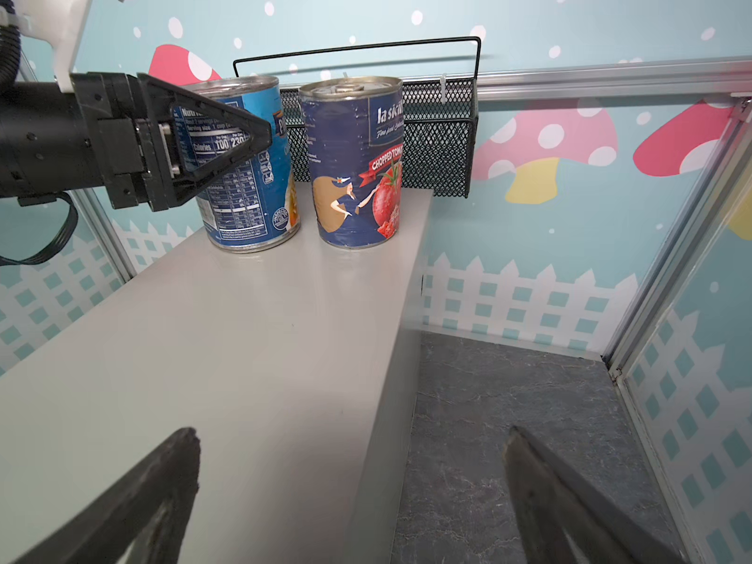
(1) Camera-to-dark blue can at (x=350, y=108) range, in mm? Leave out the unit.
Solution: 200
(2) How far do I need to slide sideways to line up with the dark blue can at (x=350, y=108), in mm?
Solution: right: 3
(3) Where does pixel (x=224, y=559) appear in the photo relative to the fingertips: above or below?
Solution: below
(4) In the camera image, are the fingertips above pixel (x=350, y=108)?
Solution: no
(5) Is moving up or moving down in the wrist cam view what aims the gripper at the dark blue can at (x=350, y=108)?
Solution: up
